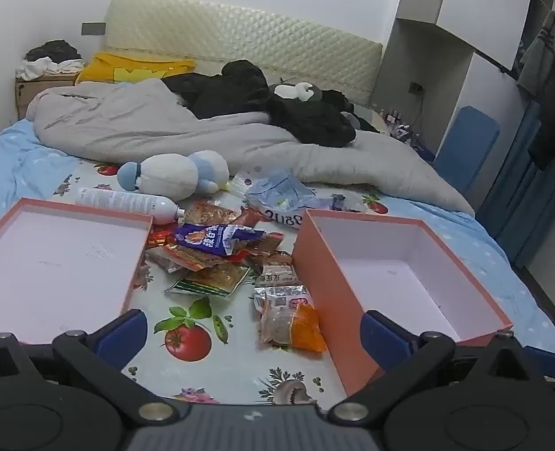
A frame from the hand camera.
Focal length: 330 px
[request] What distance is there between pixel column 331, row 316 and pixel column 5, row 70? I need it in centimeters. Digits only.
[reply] 202.7
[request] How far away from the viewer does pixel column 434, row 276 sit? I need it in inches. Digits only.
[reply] 26.7
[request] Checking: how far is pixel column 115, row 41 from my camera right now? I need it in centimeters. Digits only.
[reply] 169.4
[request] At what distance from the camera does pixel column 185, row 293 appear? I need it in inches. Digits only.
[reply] 21.0
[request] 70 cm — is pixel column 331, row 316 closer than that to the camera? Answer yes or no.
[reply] Yes
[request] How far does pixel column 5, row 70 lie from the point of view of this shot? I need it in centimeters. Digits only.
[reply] 122.9
